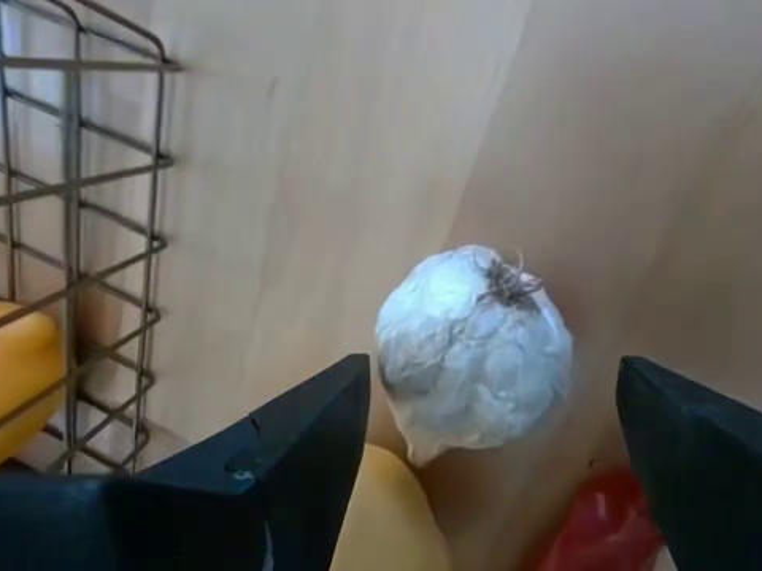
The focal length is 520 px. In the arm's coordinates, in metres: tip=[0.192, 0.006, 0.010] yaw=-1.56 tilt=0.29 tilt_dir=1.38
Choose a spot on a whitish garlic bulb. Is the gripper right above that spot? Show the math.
Whitish garlic bulb: at (472, 354)
Where the gripper would land: (479, 381)
Gap right in the picture ≈ -0.002 m
Gap up in the picture ≈ 0.006 m
Picture right, in the arm's axes = (cos(yaw), sin(yaw)) = (cos(-1.56), sin(-1.56)) = (0.011, -1.000)
Picture up, in the arm's axes = (-sin(yaw), cos(yaw)) = (1.000, 0.011)
Move = gap right * picture right + gap up * picture up = -0.002 * (0.011, -1.000) + 0.006 * (1.000, 0.011) = (0.006, 0.002) m
Target = tip + move = (0.192, 0.006) + (0.006, 0.002) = (0.198, 0.008) m
Distance to move = sqrt(0.006^2 + 0.002^2) = 0.006 m
Lined up (within 0.02 m)? 0.006 < 0.02, so yes
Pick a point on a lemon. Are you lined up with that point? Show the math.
Lemon: at (381, 516)
Where the gripper would land: (479, 381)
Gap right in the picture ≈ -0.026 m
Gap up in the picture ≈ -0.046 m
Picture right, in the arm's axes = (cos(yaw), sin(yaw)) = (cos(-1.56), sin(-1.56)) = (0.011, -1.000)
Picture up, in the arm's axes = (-sin(yaw), cos(yaw)) = (1.000, 0.011)
Move = gap right * picture right + gap up * picture up = -0.026 * (0.011, -1.000) + (-0.046) * (1.000, 0.011) = (-0.046, 0.025) m
Target = tip + move = (0.192, 0.006) + (-0.046, 0.025) = (0.146, 0.031) m
Distance to move = sqrt((-0.046)^2 + 0.025^2) = 0.052 m
Lined up (within 0.02 m)? 0.052 >= 0.02, so no
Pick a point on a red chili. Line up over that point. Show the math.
Red chili: at (600, 525)
Where the gripper would land: (479, 381)
Gap right in the picture ≈ 0.029 m
Gap up in the picture ≈ -0.048 m
Picture right, in the arm's axes = (cos(yaw), sin(yaw)) = (cos(-1.56), sin(-1.56)) = (0.011, -1.000)
Picture up, in the arm's axes = (-sin(yaw), cos(yaw)) = (1.000, 0.011)
Move = gap right * picture right + gap up * picture up = 0.029 * (0.011, -1.000) + (-0.048) * (1.000, 0.011) = (-0.048, -0.030) m
Target = tip + move = (0.192, 0.006) + (-0.048, -0.030) = (0.144, -0.024) m
Distance to move = sqrt((-0.048)^2 + (-0.030)^2) = 0.057 m
Lined up before the move (within 0.02 m)? 0.057 >= 0.02, so no
